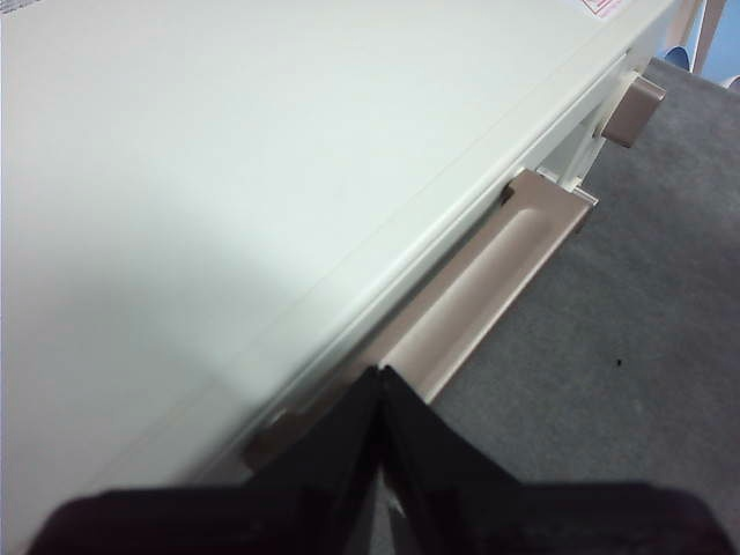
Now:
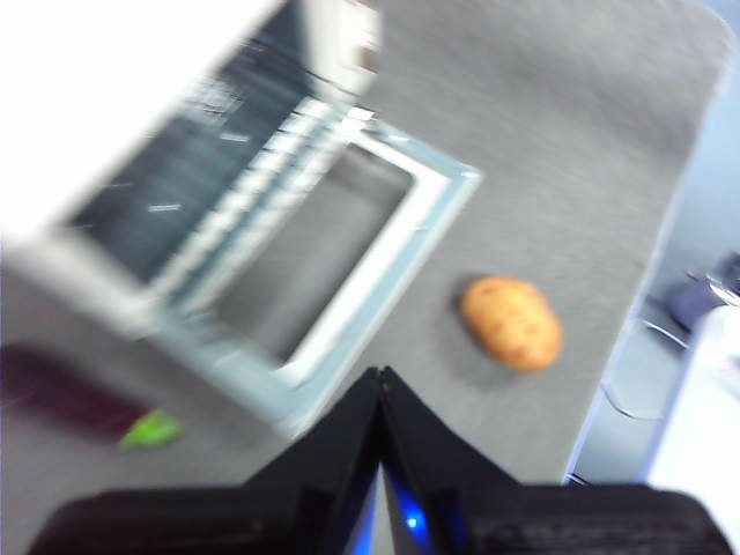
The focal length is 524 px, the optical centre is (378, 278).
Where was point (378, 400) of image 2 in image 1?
on the gripper
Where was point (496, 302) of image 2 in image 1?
out of view
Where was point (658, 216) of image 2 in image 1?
out of view
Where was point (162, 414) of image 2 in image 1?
out of view
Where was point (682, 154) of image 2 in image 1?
out of view
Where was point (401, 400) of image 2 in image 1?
on the gripper
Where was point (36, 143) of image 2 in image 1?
out of view
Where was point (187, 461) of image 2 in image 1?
out of view
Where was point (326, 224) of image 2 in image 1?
hidden
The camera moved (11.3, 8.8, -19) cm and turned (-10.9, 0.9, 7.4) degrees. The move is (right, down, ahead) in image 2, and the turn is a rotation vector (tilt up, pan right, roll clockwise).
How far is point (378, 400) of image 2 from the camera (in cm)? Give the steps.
Match in image 1: it moves with the camera, so can't triangulate
Depth ≈ 10.9 cm
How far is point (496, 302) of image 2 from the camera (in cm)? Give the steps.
Match in image 1: out of view, so can't triangulate
Depth ≈ 44.3 cm
